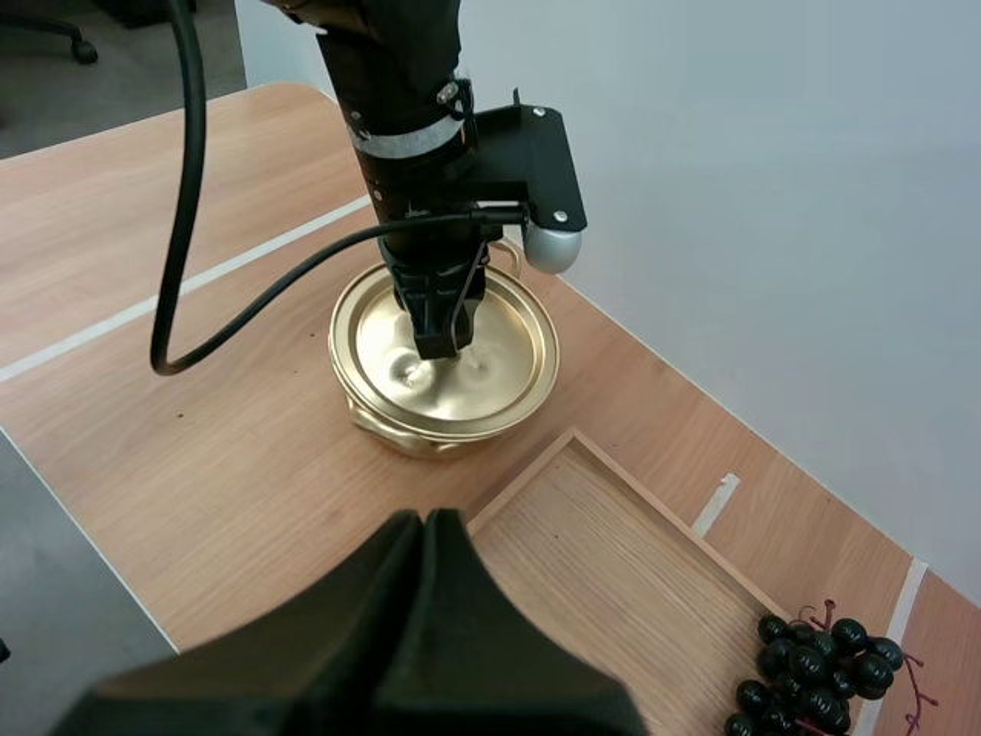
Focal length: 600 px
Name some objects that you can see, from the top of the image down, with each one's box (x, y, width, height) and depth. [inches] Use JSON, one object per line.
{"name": "gold pot lid", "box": [330, 264, 229, 178], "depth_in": 17.3}
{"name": "wooden tray", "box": [468, 429, 318, 307], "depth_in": 17.2}
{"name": "black grape bunch", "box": [723, 600, 215, 136], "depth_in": 14.1}

